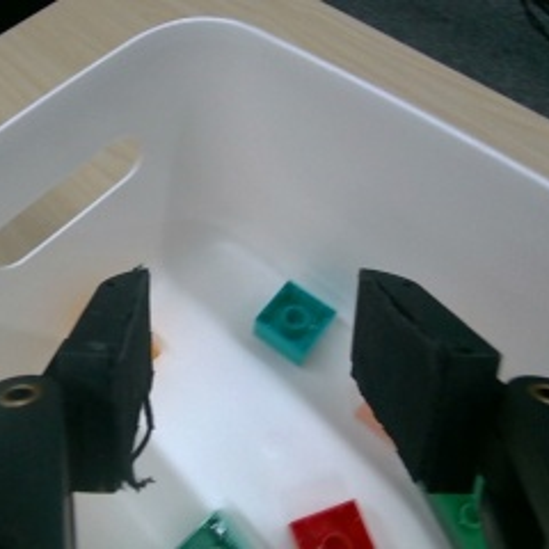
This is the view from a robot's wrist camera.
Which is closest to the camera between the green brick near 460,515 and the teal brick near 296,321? the green brick
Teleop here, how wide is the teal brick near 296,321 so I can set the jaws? 32 mm
